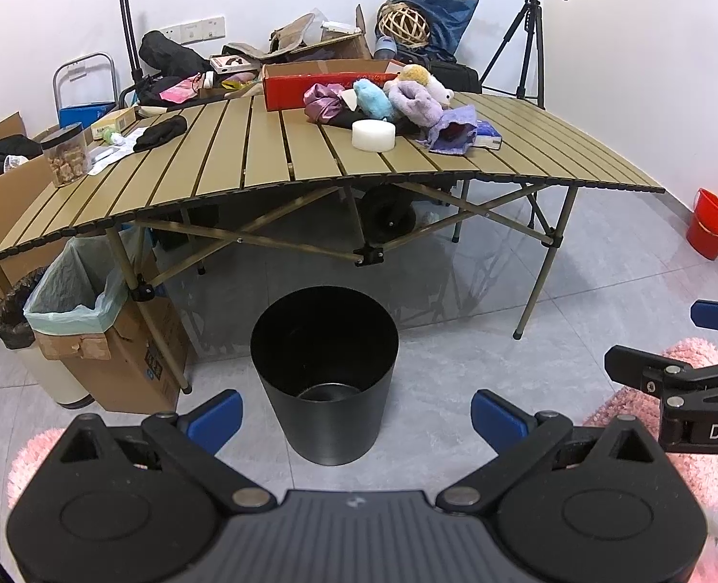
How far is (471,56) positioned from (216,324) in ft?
4.936

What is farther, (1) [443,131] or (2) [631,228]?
(2) [631,228]

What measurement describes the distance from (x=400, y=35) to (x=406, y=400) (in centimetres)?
121.9

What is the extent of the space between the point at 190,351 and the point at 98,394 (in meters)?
0.266

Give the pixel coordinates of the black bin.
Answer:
(324, 372)

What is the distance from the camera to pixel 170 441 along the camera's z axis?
7.4cm

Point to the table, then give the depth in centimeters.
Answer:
(264, 175), 40.7 centimeters

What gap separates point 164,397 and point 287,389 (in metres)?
0.273

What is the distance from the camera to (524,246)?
1172 mm

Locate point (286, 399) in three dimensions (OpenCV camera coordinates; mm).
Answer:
(-98, 145, 461)

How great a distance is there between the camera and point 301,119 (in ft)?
1.922

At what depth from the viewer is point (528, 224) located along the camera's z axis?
1.283 metres

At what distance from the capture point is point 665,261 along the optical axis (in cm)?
117.7

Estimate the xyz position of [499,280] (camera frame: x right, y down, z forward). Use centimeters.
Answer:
(42.6, -3.4, 103.4)

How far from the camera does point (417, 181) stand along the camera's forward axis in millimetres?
423

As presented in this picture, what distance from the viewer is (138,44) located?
0.925m

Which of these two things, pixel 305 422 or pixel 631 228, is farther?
pixel 631 228

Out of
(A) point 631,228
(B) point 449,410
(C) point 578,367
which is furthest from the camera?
(A) point 631,228

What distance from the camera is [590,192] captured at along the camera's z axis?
1.587 metres
